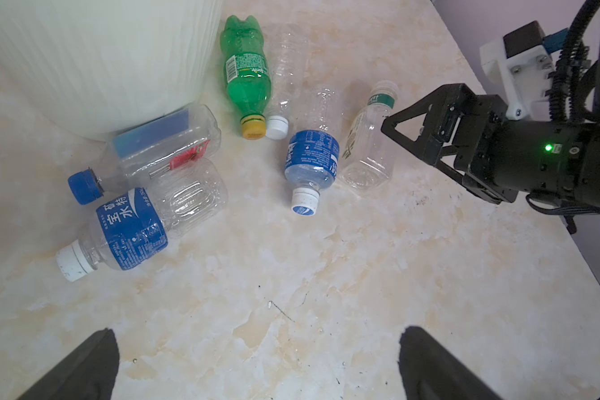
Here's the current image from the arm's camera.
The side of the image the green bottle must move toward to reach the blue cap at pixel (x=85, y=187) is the left.
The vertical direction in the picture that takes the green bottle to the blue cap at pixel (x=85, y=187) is down.
